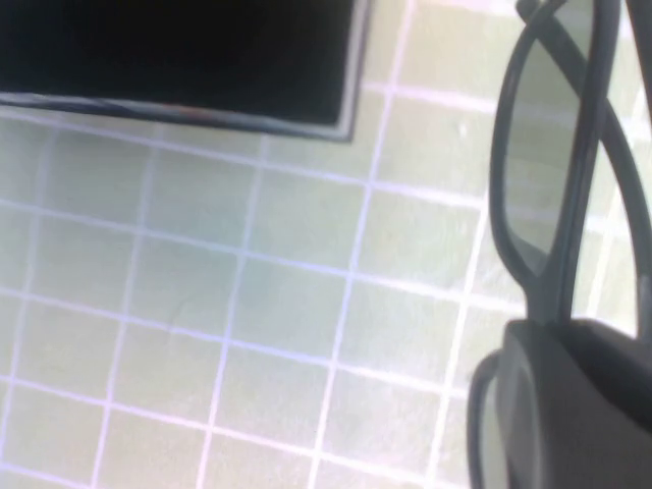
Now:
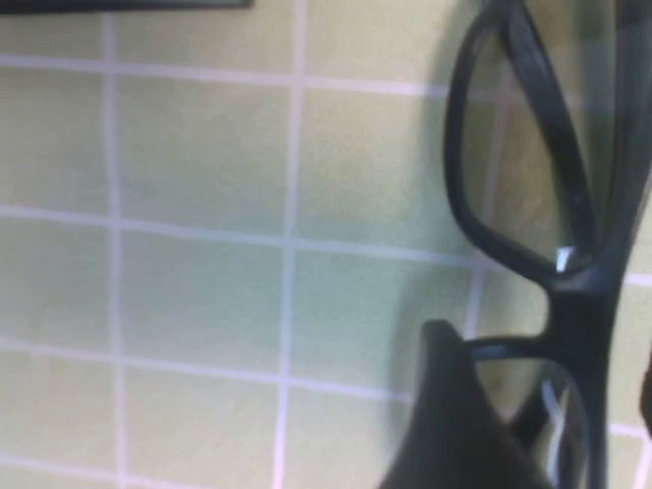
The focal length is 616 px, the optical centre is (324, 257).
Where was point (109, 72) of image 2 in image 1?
[260, 166]
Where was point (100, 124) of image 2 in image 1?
[248, 195]
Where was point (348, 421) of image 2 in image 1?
[374, 398]
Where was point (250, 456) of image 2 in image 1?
[305, 418]
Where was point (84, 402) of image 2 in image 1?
[199, 370]
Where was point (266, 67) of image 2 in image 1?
[353, 174]
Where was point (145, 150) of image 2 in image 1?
[272, 212]
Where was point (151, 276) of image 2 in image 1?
[261, 290]
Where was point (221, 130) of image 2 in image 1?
[320, 206]
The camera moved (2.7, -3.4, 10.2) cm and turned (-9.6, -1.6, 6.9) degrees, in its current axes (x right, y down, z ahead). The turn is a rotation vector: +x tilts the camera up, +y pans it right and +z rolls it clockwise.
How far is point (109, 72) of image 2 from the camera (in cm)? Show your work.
Same point in image 1: (260, 166)
Lens distortion: small
Without the rotation = (260, 166) rotated by (9.6, 1.6, -6.9) degrees = (258, 65)
Parallax in x = 258 − 109 = 149 px
Pixels from centre = 258 − 324 = -66 px
Depth = (focal length × move right − pixels from centre × move ahead) / parallax = (616 × 2.7 − (-66) × 10.2) / 149 = (1663.2 − (-673.2)) / 149 = 2336.4 / 149 = 15.7 cm
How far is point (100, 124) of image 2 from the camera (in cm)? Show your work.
Same point in image 1: (248, 195)
Lens distortion: small
Without the rotation = (248, 195) rotated by (9.6, 1.6, -6.9) degrees = (250, 98)
Parallax in x = 250 − 100 = 150 px
Pixels from centre = 250 − 324 = -74 px
Depth = (focal length × move right − pixels from centre × move ahead) / parallax = (616 × 2.7 − (-74) × 10.2) / 150 = (1663.2 − (-754.8)) / 150 = 2418 / 150 = 16.1 cm
